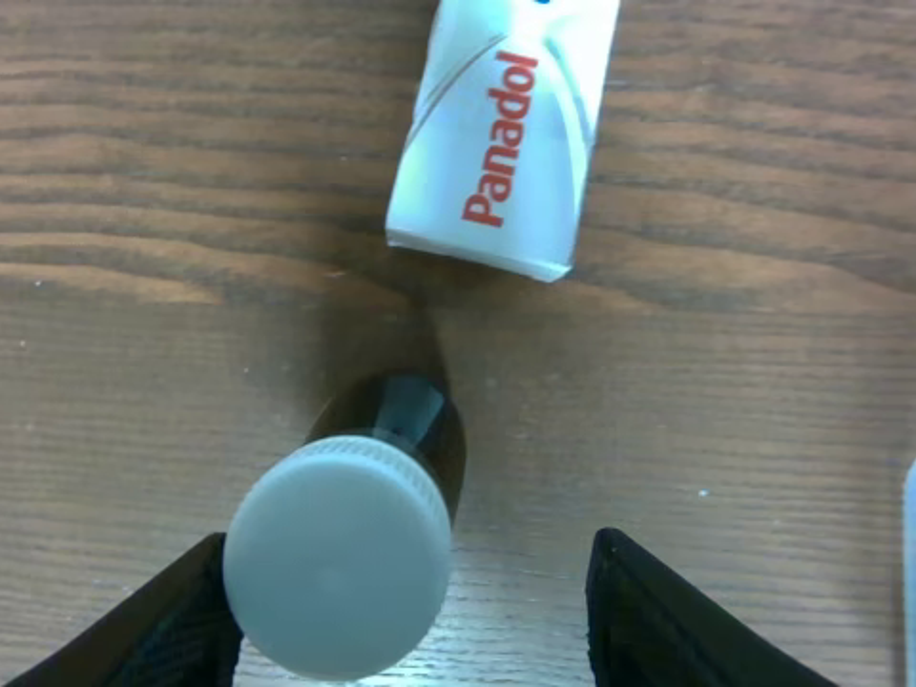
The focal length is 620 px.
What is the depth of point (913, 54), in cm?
19.0
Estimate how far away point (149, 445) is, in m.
0.194
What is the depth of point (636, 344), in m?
0.188
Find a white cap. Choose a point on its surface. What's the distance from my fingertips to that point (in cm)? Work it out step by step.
Where the fingertips would meet: pixel (395, 564), depth ≈ 9.5 cm
White cap: pixel (340, 533), depth ≈ 7.8 cm
Ahead = object depth - fingertip depth = 7.8 - 9.5 = -1.7 cm
Right of the fingertips ≈ -0.7 cm
Down from the fingertips ≈ -1.0 cm
Total distance = √(ahead² + right² + down²) = √((-1.7)² + (-0.7)² + (-1.0)²) = 2.1 cm
